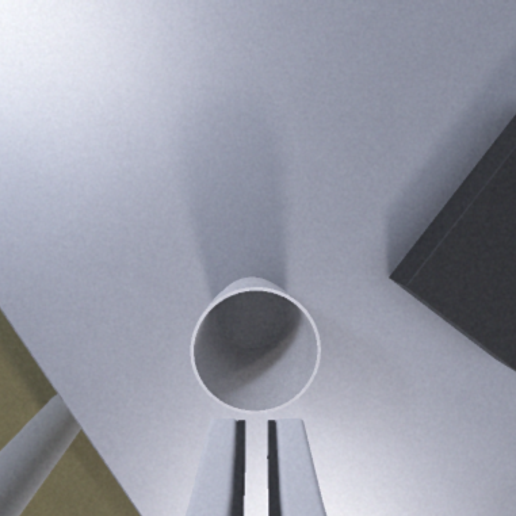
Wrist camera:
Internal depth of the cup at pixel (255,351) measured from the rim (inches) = 2.9
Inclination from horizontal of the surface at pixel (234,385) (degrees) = 85
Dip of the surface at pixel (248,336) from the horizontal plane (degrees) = 0
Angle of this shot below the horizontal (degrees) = 83
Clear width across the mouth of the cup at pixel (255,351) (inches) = 2.1
